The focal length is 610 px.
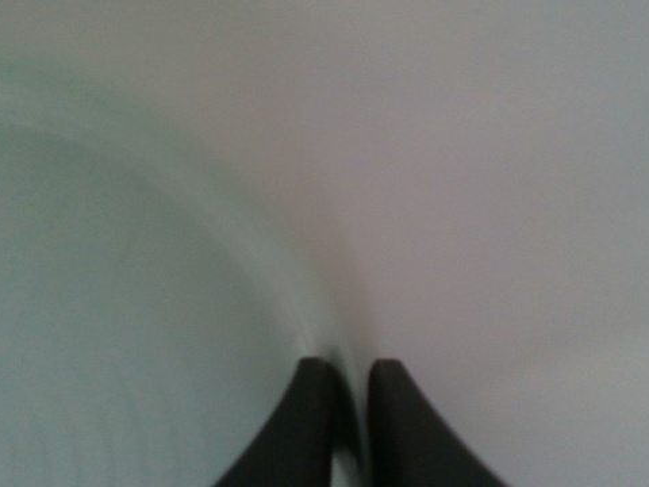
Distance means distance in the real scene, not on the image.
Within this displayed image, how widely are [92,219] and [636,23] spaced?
0.121 metres

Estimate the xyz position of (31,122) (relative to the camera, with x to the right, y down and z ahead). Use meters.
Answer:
(-0.063, -0.026, 0.131)

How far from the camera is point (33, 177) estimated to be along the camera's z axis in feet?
0.433

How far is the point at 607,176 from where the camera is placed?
129 mm

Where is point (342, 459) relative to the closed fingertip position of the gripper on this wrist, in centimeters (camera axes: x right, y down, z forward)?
(0.0, 1.4, 1.3)

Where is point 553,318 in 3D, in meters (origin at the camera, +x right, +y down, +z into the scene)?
(0.048, 0.016, 0.130)

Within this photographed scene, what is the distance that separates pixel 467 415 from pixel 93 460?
0.084 meters

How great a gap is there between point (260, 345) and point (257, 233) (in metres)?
0.025

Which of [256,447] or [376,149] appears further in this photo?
[376,149]

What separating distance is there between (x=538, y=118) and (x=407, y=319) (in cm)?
5.1

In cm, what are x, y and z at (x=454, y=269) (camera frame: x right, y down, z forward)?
(2.8, 0.6, 13.1)

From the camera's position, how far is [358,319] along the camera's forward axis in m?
0.134

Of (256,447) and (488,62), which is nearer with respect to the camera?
(256,447)

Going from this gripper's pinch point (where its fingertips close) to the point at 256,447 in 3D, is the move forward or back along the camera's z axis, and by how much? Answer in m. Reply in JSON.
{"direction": "back", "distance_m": 0.035}

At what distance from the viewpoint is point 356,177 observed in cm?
13.4

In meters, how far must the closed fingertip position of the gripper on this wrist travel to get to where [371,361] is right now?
0.018

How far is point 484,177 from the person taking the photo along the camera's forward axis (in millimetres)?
131

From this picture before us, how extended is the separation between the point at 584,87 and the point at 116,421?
0.407 feet

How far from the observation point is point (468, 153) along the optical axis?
0.430 ft

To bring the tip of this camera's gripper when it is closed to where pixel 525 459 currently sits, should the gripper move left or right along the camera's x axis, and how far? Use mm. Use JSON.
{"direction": "right", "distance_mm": 38}

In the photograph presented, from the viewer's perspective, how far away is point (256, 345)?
0.435 ft

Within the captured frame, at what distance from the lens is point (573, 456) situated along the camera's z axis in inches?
5.09

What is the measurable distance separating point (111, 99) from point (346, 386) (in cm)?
8.3

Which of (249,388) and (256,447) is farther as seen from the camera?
(249,388)

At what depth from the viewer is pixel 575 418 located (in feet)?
0.423
